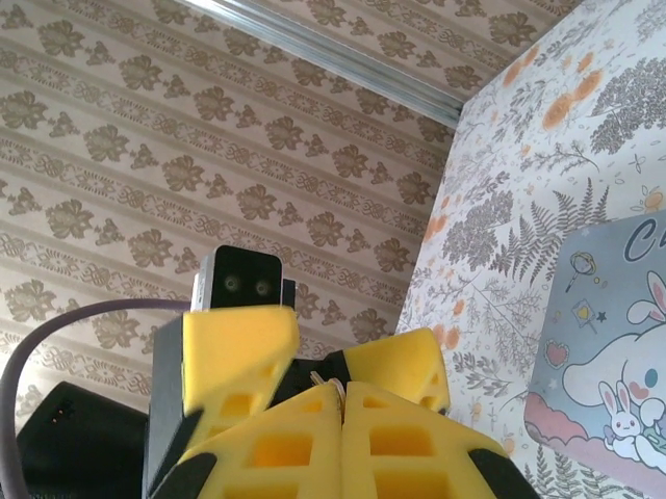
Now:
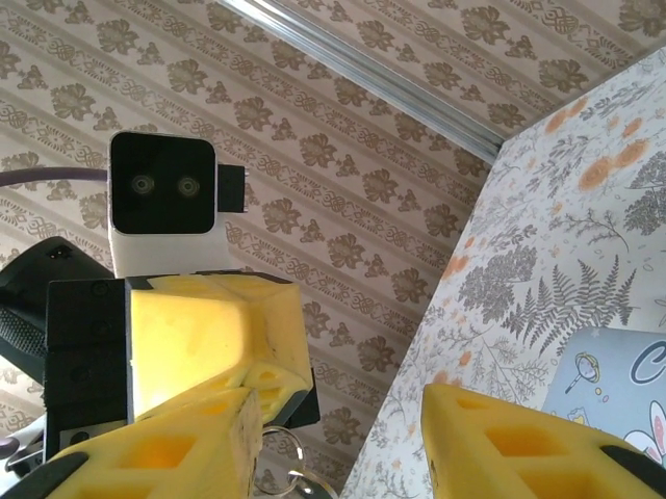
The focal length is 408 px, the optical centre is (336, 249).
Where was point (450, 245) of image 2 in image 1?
[425, 211]
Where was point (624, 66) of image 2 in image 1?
[568, 10]
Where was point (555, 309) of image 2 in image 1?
[538, 240]
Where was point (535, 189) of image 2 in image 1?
[501, 139]
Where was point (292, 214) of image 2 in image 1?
[268, 199]
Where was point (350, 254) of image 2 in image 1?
[330, 231]
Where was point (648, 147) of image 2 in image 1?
[603, 75]
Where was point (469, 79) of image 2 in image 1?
[424, 45]
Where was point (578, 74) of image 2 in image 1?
[526, 26]
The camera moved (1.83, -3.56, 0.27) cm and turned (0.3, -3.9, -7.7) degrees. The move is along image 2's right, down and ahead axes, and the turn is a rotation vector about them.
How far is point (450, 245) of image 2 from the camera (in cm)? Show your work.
In image 1: (425, 211)
Lens distortion: small
With the camera's turn undone = (425, 211) rotated by (-0.3, 3.9, 7.7) degrees = (459, 227)
Disparity in y = 227 − 245 = -18 px
Pixels from centre = 227 − 249 = -22 px
Depth = (focal length × move down − pixels from centre × move ahead) ÷ disparity = (408 × (-3.56) − (-22) × 0.27) ÷ (-18) = (-1452.48 − (-5.94)) ÷ (-18) = -1446.54 ÷ (-18) = 80.4 cm
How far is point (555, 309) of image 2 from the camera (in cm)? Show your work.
In image 1: (538, 240)
Lens distortion: small
With the camera's turn undone = (538, 240) rotated by (-0.3, 3.9, 7.7) degrees = (573, 272)
Disparity in y = 272 − 309 = -37 px
Pixels from centre = 272 − 249 = 23 px
Depth = (focal length × move down − pixels from centre × move ahead) ÷ disparity = (408 × (-3.56) − 23 × 0.27) ÷ (-37) = (-1452.48 − 6.21) ÷ (-37) = -1458.69 ÷ (-37) = 39.4 cm
